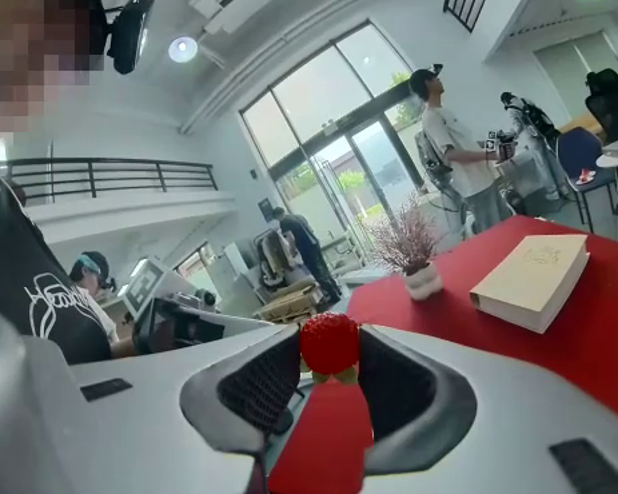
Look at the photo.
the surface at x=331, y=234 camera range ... 4.07 m
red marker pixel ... Not in frame
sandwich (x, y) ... Can't see any sandwich
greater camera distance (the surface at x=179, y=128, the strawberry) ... The surface at x=179, y=128
